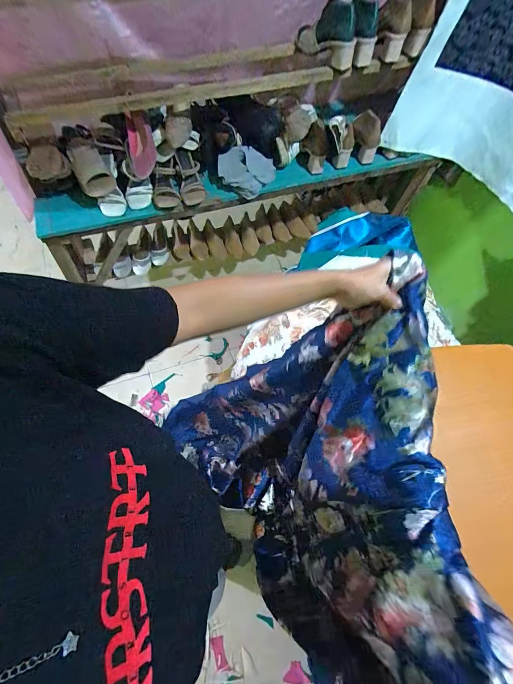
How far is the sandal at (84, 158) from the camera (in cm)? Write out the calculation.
Edges: (66, 126), (104, 197)
Physical size ≈ 26.2 cm
Apparent size = √((104 − 66)² + (197 − 126)²) = 81 px
Focal length ≈ 310 px
Depth = focal length × physical size ÷ apparent size = 310 × 26.2 ÷ 81 = 100.3 cm
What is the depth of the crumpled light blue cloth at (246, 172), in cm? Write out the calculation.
Edges: (220, 154), (268, 185)
Physical size ≈ 20.1 cm
Apparent size = √((268 − 220)² + (185 − 154)²) = 57 px
Depth = focal length × physical size ÷ apparent size = 310 × 20.1 ÷ 57 = 109.3 cm
